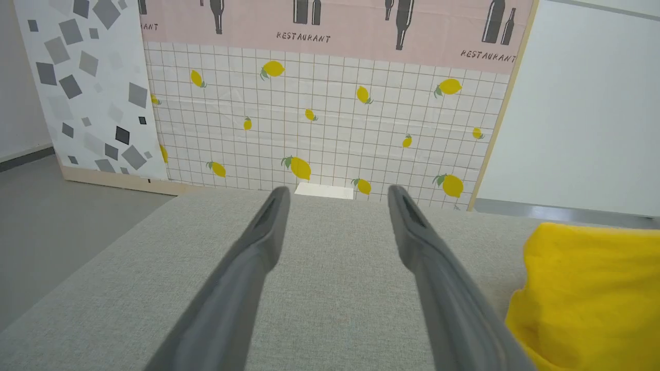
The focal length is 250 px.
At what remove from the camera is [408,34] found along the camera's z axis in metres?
0.775

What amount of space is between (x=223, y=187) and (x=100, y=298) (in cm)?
83.6

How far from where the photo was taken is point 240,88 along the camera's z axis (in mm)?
889

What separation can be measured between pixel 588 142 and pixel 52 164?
102.28 inches

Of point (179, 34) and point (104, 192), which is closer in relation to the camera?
point (179, 34)

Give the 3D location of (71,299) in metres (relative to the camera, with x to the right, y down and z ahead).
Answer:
(-0.268, 0.131, 0.251)

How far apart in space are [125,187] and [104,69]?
503 mm

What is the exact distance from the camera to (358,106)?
0.877 m

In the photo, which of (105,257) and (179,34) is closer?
(105,257)

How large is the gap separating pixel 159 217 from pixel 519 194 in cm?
137.2

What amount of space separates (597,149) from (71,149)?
7.462 ft

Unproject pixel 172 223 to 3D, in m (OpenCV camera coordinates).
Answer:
(-0.236, 0.073, 0.385)

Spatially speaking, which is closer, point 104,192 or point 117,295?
point 117,295

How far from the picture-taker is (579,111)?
969 millimetres

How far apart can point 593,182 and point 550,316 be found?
1.362 metres

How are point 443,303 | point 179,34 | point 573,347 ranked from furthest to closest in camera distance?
point 179,34, point 573,347, point 443,303

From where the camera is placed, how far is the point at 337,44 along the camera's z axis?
80.5 cm

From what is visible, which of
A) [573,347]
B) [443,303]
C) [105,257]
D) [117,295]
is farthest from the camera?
[105,257]

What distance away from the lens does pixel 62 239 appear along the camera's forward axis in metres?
0.815

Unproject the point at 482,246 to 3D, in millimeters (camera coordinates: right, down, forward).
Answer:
(227, 102, 360)

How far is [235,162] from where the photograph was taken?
1.009 meters

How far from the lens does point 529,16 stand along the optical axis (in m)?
0.719

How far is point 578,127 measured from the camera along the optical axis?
3.256ft
